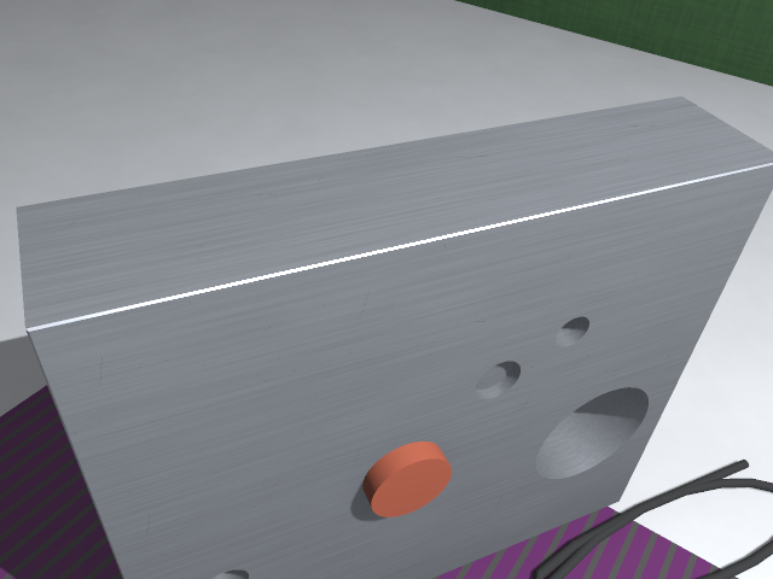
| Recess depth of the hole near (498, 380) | 4 millimeters |
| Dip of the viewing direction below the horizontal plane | 40° |
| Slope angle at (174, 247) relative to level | 0° |
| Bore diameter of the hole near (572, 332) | 13 millimeters |
